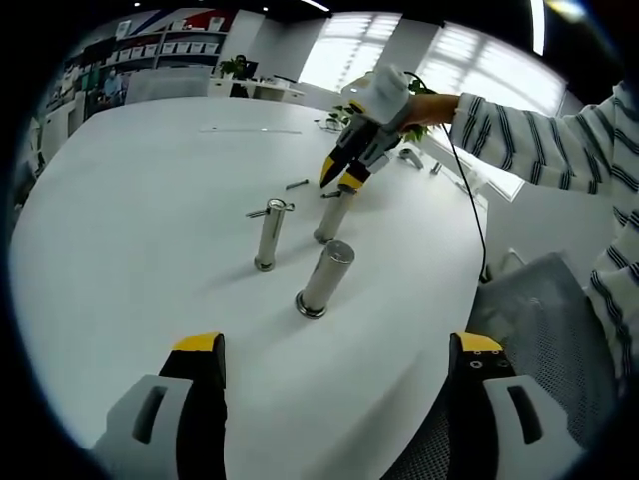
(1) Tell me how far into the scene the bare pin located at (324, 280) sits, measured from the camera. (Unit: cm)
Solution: 13.5 centimeters, roughly.
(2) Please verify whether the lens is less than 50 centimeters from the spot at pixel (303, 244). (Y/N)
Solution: Y
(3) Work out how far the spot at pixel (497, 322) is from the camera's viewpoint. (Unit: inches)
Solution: It's roughly 8.8 inches from the lens.
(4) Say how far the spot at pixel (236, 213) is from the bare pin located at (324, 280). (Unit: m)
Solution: The distance is about 0.138 meters.
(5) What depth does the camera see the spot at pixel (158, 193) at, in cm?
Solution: The camera is 18.1 centimeters from the spot at pixel (158, 193).
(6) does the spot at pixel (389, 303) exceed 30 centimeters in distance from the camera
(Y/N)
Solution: N
